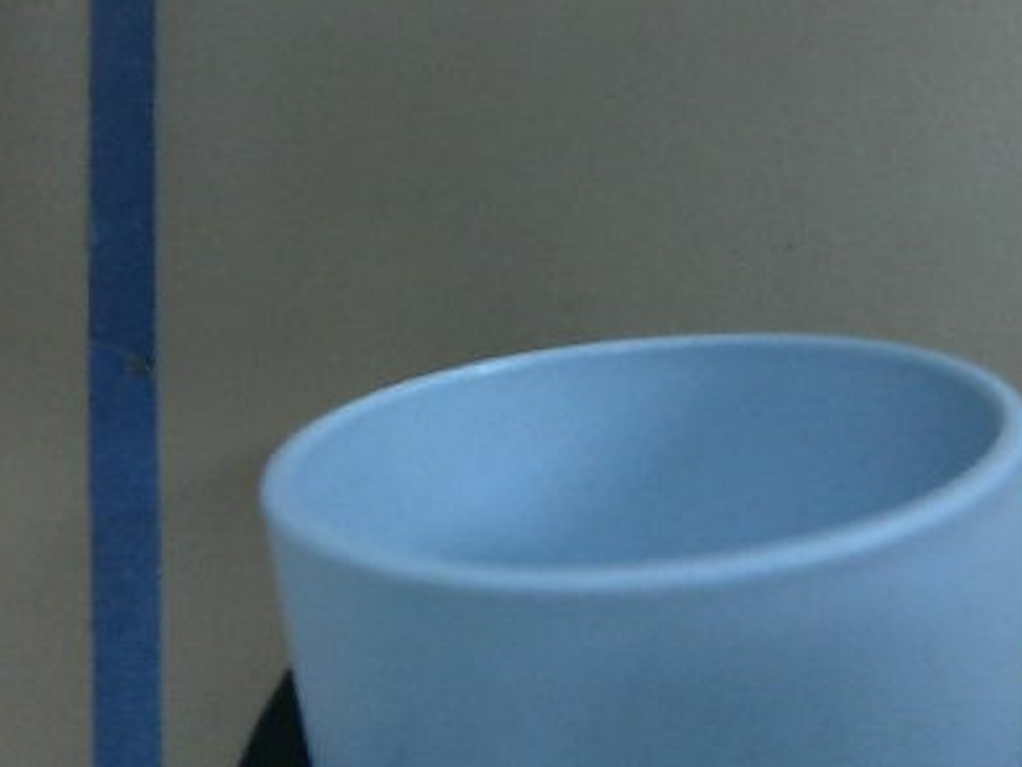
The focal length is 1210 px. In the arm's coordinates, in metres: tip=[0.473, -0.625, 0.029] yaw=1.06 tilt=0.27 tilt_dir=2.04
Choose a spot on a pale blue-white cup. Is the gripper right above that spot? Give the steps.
Pale blue-white cup: pixel (658, 616)
Where the gripper would land: (653, 706)
Error right in the image ≈ -0.009 m
Error up in the image ≈ 0.019 m
Image right, in the arm's axes = (cos(yaw), sin(yaw)) = (cos(1.06), sin(1.06)) = (0.489, 0.872)
Image up, in the arm's axes = (-sin(yaw), cos(yaw)) = (-0.872, 0.489)
Move = error right · image right + error up · image up = -0.009 · (0.489, 0.872) + 0.019 · (-0.872, 0.489) = (-0.021, 0.001) m
Target = tip + move = (0.473, -0.625) + (-0.021, 0.001) = (0.452, -0.624) m
Length of the move = √((-0.021)² + 0.001²) = 0.021 m
Lined up (within 0.02 m)? 0.021 ≥ 0.02, so no
